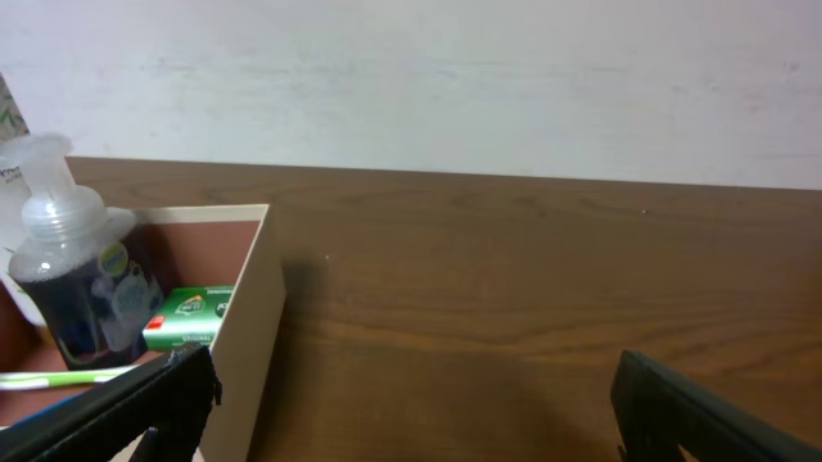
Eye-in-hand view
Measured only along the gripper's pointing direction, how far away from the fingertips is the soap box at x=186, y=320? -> 17.6 cm
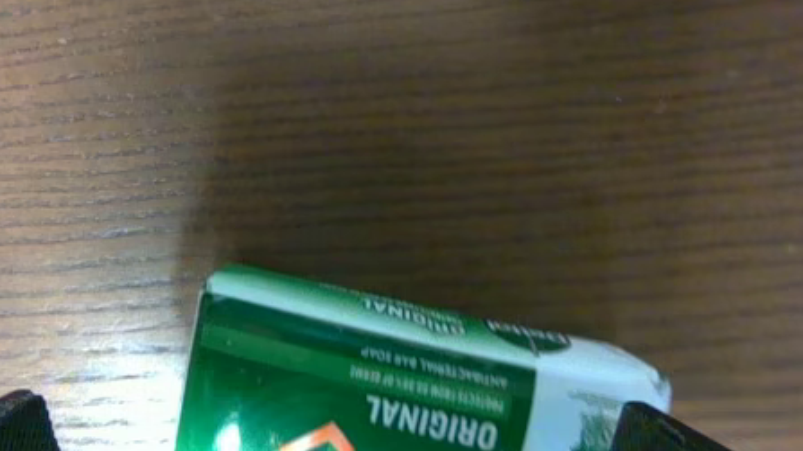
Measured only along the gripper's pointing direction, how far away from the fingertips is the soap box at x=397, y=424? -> 0.6 cm
